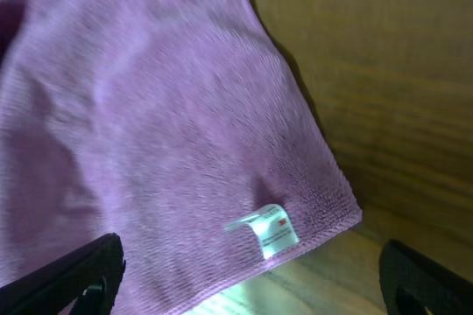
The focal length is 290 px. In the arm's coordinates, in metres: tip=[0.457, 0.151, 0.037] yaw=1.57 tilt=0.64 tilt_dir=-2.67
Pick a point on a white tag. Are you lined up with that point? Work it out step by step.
White tag: at (268, 221)
Going straight down, the gripper lands at: (280, 240)
Error right in the picture ≈ -0.006 m
Error up in the picture ≈ 0.008 m
Picture right, in the arm's axes = (cos(yaw), sin(yaw)) = (cos(1.57), sin(1.57)) = (0.001, 1.000)
Picture up, in the arm's axes = (-sin(yaw), cos(yaw)) = (-1.000, 0.001)
Move = error right × picture right + error up × picture up = -0.006 × (0.001, 1.000) + 0.008 × (-1.000, 0.001) = (-0.008, -0.006) m
Goal = tip + move = (0.457, 0.151) + (-0.008, -0.006) = (0.449, 0.145) m
Distance to move = √((-0.008)² + (-0.006)²) = 0.010 m
Lined up (within 0.02 m)? 0.010 < 0.02, so yes
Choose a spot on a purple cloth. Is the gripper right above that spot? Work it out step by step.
Purple cloth: at (150, 136)
Going straight down, the gripper lands at: (280, 240)
Error right in the picture ≈ -0.079 m
Error up in the picture ≈ 0.056 m
Picture right, in the arm's axes = (cos(yaw), sin(yaw)) = (cos(1.57), sin(1.57)) = (0.001, 1.000)
Picture up, in the arm's axes = (-sin(yaw), cos(yaw)) = (-1.000, 0.001)
Move = error right × picture right + error up × picture up = -0.079 × (0.001, 1.000) + 0.056 × (-1.000, 0.001) = (-0.056, -0.079) m
Goal = tip + move = (0.457, 0.151) + (-0.056, -0.079) = (0.401, 0.072) m
Distance to move = √((-0.056)² + (-0.079)²) = 0.097 m
Lined up (within 0.02 m)? 0.097 ≥ 0.02, so no
